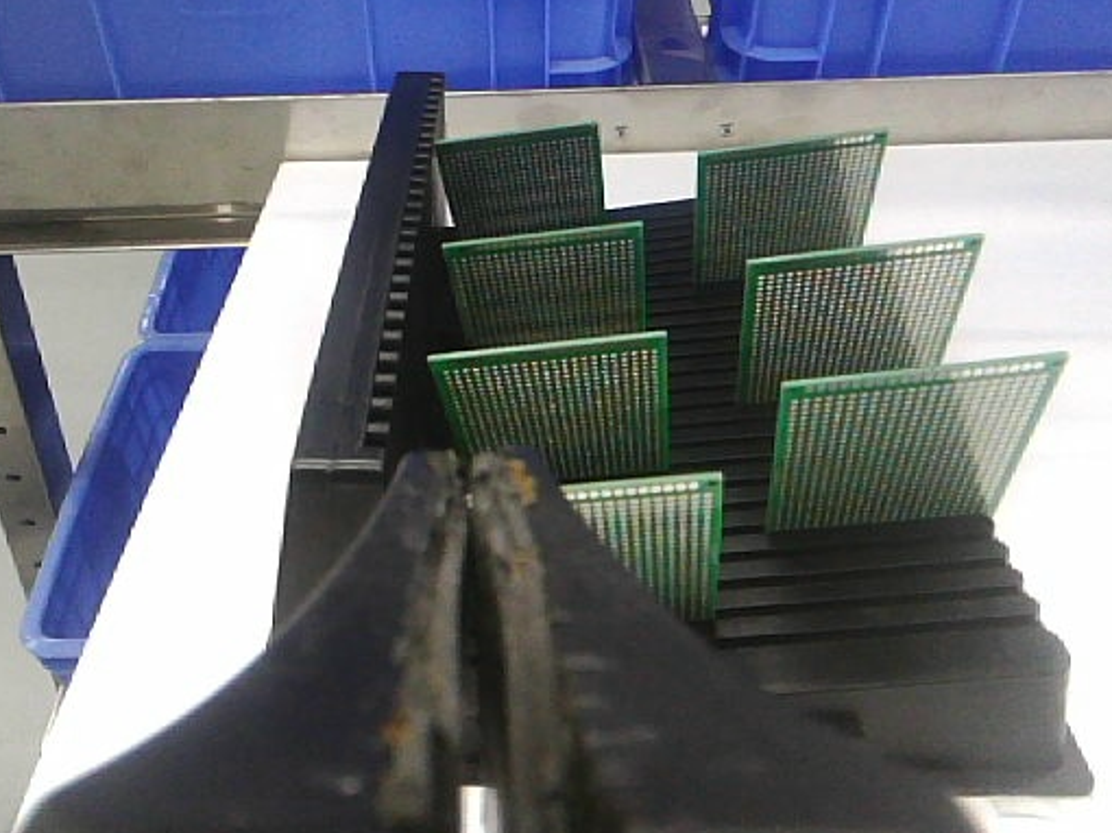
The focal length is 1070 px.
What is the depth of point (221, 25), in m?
0.551
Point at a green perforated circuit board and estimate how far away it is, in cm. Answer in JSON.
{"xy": [914, 443], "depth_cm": 27.1}
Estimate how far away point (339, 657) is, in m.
0.071
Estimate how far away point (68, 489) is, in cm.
89.1
